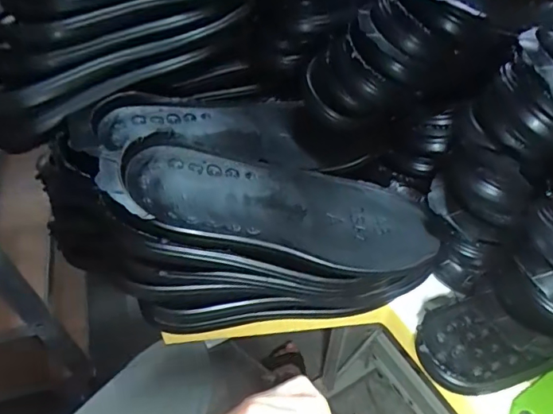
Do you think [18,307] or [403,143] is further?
[18,307]

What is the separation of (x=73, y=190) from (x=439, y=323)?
0.362 meters

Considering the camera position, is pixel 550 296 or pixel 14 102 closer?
pixel 550 296

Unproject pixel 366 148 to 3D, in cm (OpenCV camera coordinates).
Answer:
(9.0, -5.8, 47.3)

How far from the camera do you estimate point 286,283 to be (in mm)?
413

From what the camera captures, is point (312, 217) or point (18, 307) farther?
point (18, 307)

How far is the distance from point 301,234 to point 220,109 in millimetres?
173

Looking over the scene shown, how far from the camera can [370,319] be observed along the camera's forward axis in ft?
1.626

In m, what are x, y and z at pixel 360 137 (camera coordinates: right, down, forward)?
(0.084, -0.070, 0.473)

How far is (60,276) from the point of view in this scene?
1384mm

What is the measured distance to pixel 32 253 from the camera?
1.082 meters

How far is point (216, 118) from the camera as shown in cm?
50.1

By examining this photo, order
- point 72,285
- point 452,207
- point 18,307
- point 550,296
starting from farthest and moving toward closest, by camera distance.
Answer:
point 72,285 → point 18,307 → point 452,207 → point 550,296

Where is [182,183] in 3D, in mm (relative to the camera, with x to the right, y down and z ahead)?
(-77, -20, 402)

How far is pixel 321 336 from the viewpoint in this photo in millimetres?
886

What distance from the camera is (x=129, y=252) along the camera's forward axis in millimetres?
369

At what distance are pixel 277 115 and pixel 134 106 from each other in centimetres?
14.6

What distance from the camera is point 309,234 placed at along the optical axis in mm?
422

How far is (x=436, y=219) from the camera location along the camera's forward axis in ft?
1.418

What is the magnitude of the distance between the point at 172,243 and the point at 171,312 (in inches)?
3.33

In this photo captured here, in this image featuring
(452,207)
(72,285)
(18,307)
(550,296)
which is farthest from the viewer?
(72,285)

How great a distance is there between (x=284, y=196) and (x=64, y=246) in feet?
0.736

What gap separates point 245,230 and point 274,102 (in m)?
0.196
